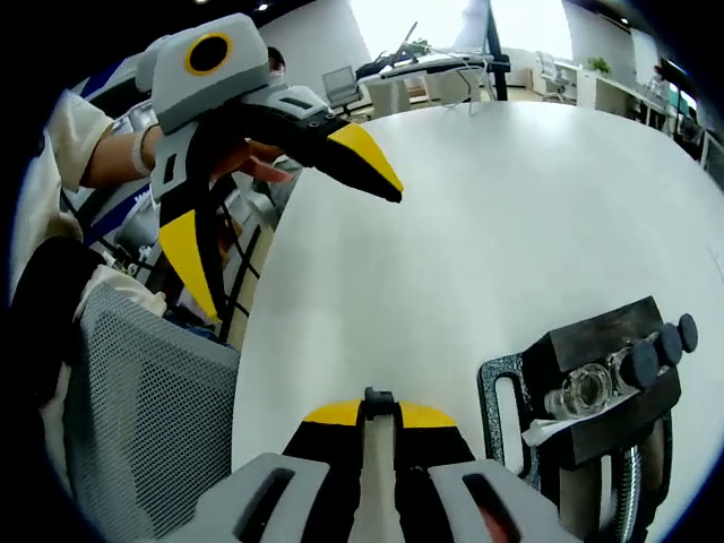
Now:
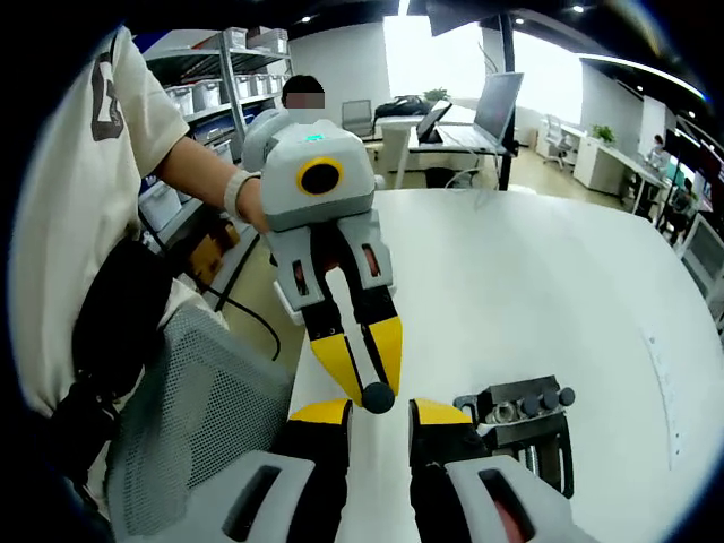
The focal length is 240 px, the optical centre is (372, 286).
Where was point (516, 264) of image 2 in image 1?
[538, 161]
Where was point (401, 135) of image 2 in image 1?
[387, 88]
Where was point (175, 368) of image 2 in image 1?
[98, 359]
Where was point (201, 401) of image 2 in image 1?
[132, 397]
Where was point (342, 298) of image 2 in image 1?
[303, 239]
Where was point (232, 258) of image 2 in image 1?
[237, 251]
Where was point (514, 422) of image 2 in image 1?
[605, 408]
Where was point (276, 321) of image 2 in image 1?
hidden
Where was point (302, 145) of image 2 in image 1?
moved
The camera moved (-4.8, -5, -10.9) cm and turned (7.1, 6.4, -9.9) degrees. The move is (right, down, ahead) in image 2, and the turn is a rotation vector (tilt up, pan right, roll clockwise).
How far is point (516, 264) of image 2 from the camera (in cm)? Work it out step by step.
Same point in image 1: (538, 161)
Lens distortion: too large to triangulate
Depth ≈ 35.4 cm
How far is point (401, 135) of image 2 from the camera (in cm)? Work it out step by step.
Same point in image 1: (387, 88)
Lens distortion: too large to triangulate
Depth ≈ 191.4 cm
